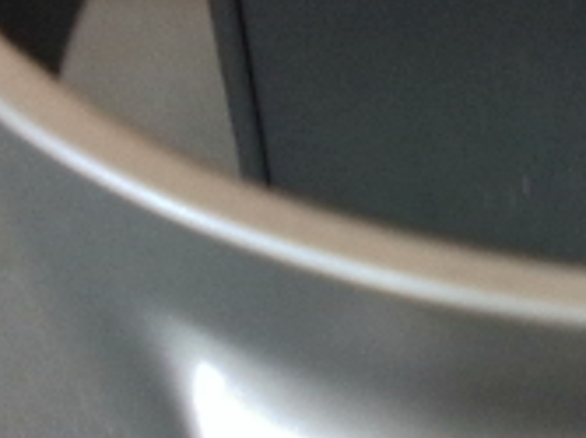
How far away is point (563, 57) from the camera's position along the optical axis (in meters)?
0.182

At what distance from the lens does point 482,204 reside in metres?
0.208

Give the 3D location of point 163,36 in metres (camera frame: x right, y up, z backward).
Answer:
(-0.062, 0.088, -0.524)

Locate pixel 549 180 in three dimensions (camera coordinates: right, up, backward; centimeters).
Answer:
(4.9, 0.7, -20.2)

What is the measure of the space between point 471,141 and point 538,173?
1.5 cm

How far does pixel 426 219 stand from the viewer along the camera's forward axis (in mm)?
213

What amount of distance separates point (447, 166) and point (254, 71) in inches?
1.61

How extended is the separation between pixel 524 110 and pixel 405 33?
27 mm

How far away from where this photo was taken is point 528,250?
216 mm

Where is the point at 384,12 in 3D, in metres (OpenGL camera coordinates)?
(0.015, 0.035, -0.181)

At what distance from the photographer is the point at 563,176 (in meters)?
0.200

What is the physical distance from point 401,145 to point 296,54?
0.090 ft

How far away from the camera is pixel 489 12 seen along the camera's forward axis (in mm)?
178

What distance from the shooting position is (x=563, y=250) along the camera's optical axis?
0.214 meters

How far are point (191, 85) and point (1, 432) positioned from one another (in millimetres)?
189

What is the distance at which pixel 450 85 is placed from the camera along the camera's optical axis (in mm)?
190

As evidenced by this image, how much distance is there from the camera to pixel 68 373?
0.385 m
